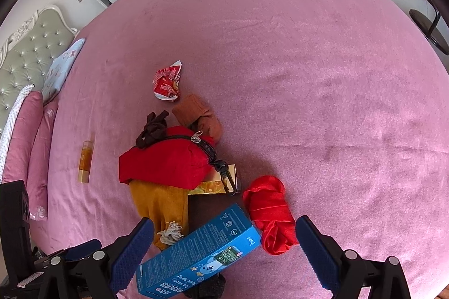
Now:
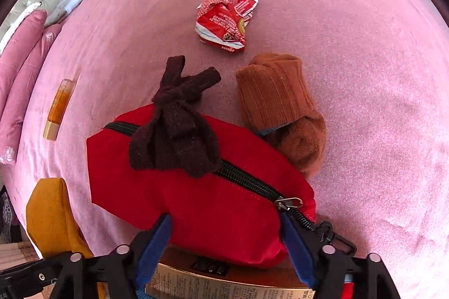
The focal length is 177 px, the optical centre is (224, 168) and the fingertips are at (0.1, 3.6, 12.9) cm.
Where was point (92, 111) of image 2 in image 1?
[114, 153]
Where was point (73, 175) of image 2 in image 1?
[108, 194]
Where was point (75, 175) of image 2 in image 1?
[110, 194]
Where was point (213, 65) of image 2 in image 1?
[165, 109]
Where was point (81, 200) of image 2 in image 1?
[116, 206]
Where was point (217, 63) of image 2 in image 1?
[167, 108]
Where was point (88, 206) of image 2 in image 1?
[122, 207]
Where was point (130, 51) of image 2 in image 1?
[127, 115]
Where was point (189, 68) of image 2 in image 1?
[158, 115]
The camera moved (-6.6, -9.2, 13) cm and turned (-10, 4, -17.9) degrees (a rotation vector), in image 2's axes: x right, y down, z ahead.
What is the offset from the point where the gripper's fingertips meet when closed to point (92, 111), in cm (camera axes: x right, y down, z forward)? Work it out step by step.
Match in image 1: (114, 153)
Lens distortion: large, but it has little effect on this depth
With the camera's turn undone = (114, 153) rotated by (10, -4, 17.9) degrees = (106, 81)
Shift in y = 81 - 111 = -30 px
Pixels from centre = 81 - 168 = -87 px
Depth = (focal length * move down - pixels from centre * move ahead) / shift = (177 * (-9.2) - (-87) * 13) / (-30) = (-1628.4 - (-1131)) / (-30) = -497.4 / (-30) = 16.6 cm
Right of the camera: about -16.3 cm
Down from the camera: about -7.2 cm
Offset = (right, down, depth) - fingertips = (-16.3, -7.2, 16.6) - (0.1, 3.6, 12.9) = (-16.4, -10.8, 3.7) cm
If I closed now, would that point be between the fingertips? no
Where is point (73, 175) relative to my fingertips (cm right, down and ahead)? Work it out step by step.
Match in image 1: (108, 194)
Lens distortion: too large to triangulate
Depth by eye: about 17.9 cm
Right of the camera: about -21.0 cm
Down from the camera: about 0.9 cm
Offset = (right, down, depth) - fingertips = (-21.0, 0.9, 17.9) - (0.1, 3.6, 12.9) = (-21.1, -2.7, 5.0) cm
If I closed now, would that point be between the fingertips? no
